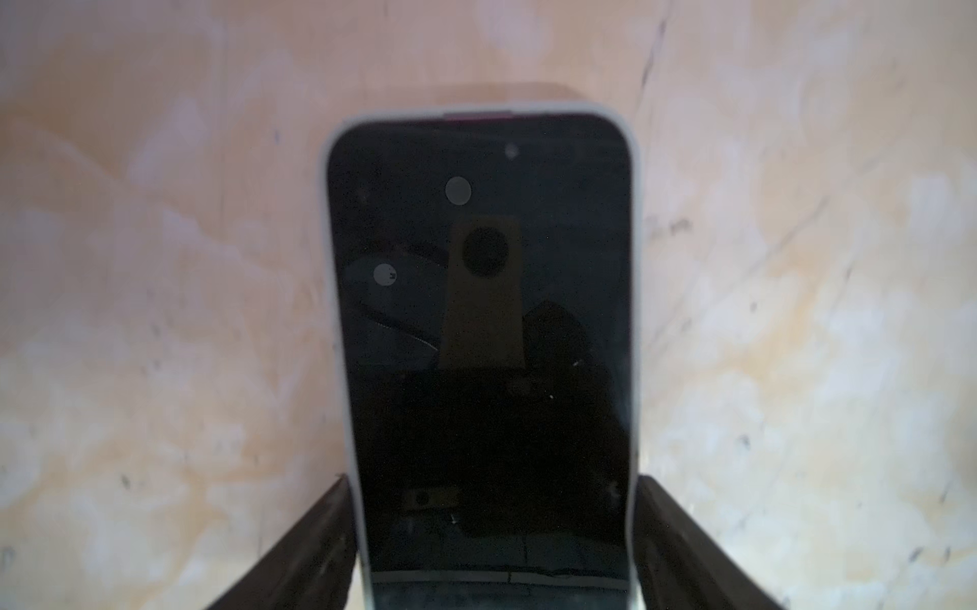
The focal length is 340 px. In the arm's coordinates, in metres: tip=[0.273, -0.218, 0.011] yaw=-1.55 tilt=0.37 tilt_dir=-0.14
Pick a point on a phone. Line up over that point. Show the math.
Phone: at (482, 344)
Going straight down, the gripper lands at: (493, 500)
Gap right in the image ≈ -0.003 m
Gap up in the image ≈ 0.041 m
Image right, in the arm's axes = (cos(yaw), sin(yaw)) = (cos(-1.55), sin(-1.55)) = (0.021, -1.000)
Image up, in the arm's axes = (-sin(yaw), cos(yaw)) = (1.000, 0.021)
Move = gap right × image right + gap up × image up = -0.003 × (0.021, -1.000) + 0.041 × (1.000, 0.021) = (0.041, 0.004) m
Target = tip + move = (0.273, -0.218) + (0.041, 0.004) = (0.314, -0.214) m
Length of the move = √(0.041² + 0.004²) = 0.041 m
Lined up before moving (within 0.02 m)? 0.041 ≥ 0.02, so no
